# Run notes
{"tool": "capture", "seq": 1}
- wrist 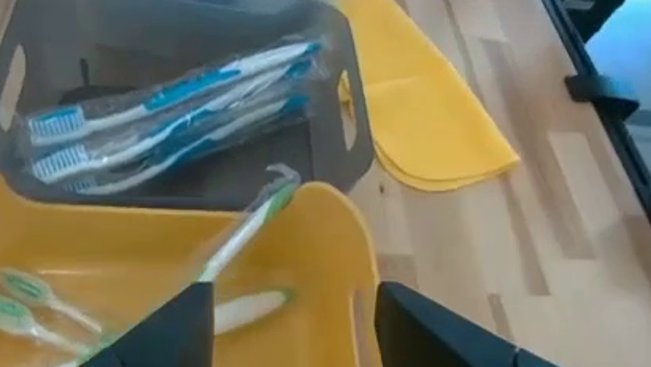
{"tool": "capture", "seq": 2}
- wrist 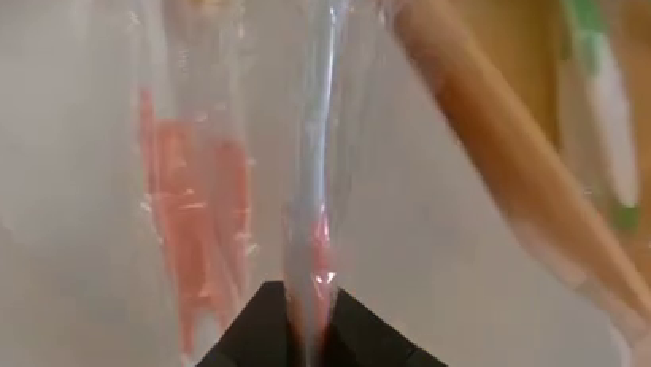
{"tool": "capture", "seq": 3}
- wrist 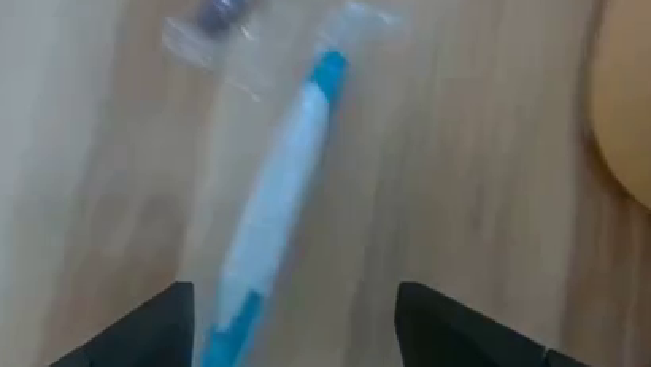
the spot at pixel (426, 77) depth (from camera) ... 4.9 inches
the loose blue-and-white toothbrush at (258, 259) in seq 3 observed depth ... 4.5 inches
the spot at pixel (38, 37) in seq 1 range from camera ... 11.5 inches
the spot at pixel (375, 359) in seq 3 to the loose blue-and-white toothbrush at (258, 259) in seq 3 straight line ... 1.4 inches
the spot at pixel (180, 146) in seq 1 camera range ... 11.9 inches
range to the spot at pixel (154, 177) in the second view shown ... 6.9 inches
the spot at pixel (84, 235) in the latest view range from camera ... 4.4 inches
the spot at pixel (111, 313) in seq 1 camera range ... 10.4 inches
